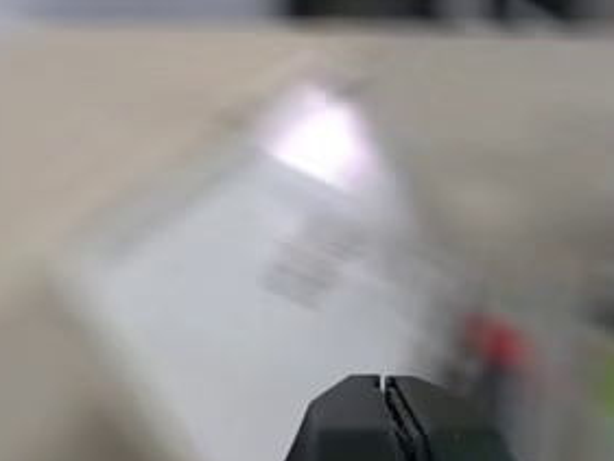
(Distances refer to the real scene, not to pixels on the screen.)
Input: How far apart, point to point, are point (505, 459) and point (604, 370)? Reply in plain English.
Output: Measured point to point, point (505, 459) and point (604, 370) are 21.2 centimeters apart.
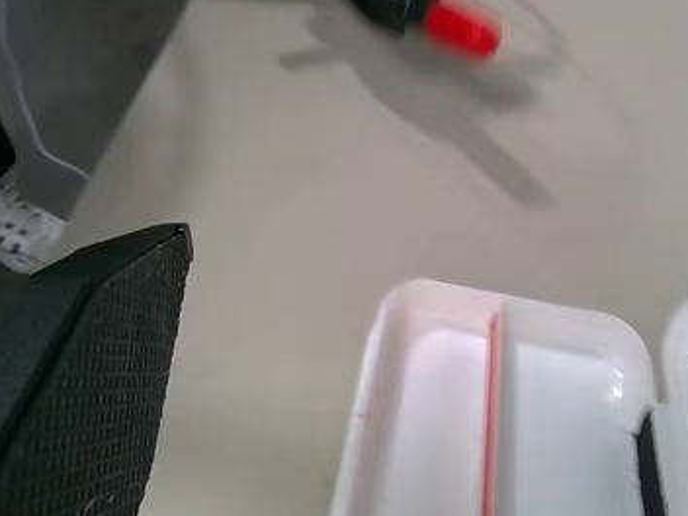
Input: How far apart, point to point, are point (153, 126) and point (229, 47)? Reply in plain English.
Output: Measured point to point, point (153, 126) and point (229, 47) are 7.0 centimeters apart.
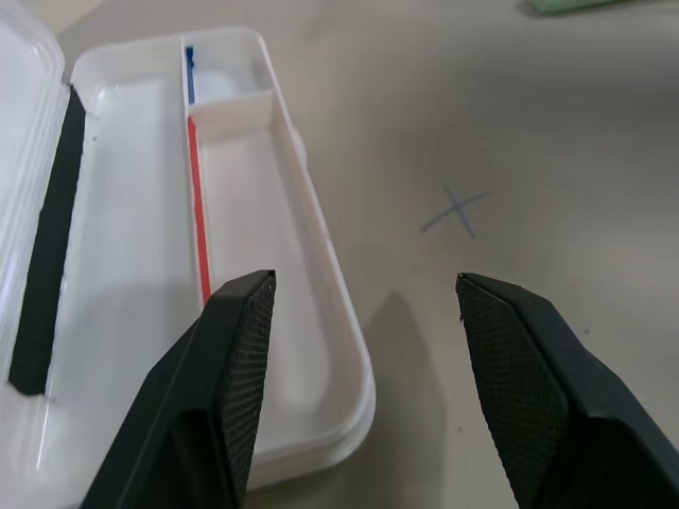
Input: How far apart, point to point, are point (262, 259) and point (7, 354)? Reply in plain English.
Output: Measured point to point, point (262, 259) and point (7, 354) are 7.4 centimeters apart.
